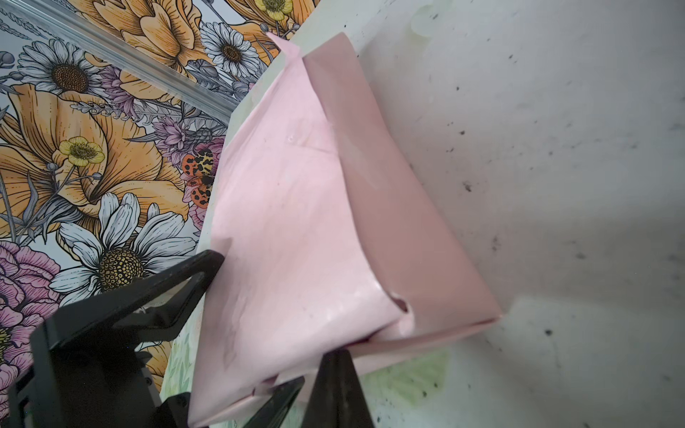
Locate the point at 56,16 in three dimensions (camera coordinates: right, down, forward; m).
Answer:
(-0.554, -0.394, 0.480)

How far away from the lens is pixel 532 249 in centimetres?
9.8

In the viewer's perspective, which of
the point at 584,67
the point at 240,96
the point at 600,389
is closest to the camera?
the point at 600,389

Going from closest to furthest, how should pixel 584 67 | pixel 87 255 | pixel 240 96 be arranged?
pixel 584 67 → pixel 87 255 → pixel 240 96

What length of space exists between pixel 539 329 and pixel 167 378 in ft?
2.19

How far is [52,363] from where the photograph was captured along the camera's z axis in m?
0.11

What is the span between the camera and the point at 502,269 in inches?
4.09

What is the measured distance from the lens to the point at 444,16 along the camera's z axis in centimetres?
16.2

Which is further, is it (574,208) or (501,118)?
(501,118)

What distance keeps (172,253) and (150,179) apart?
0.583 feet

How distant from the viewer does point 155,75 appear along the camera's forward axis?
584 millimetres

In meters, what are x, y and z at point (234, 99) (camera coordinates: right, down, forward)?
(-0.282, -0.330, 0.666)

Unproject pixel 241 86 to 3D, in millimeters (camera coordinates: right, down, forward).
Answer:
(-241, -333, 611)

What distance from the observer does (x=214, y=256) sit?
146mm

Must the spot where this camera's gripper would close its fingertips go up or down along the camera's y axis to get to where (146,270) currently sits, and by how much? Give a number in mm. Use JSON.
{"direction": "down", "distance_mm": 48}

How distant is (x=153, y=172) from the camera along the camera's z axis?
1.936ft

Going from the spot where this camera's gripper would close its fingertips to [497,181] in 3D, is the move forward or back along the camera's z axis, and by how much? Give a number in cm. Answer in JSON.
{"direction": "forward", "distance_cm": 1.9}

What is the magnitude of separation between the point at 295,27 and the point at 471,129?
17.55 inches

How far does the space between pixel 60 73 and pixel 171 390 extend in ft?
2.12

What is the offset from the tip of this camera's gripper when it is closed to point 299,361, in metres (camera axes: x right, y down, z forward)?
(-0.011, -0.008, -0.012)

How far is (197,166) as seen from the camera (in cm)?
65.1

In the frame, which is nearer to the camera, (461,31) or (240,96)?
(461,31)

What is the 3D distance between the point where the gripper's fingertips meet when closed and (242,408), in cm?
5.0

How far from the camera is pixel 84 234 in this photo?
0.51m

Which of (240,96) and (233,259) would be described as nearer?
(233,259)

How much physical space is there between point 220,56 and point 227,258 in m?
0.57

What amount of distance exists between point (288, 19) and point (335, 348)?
519 millimetres
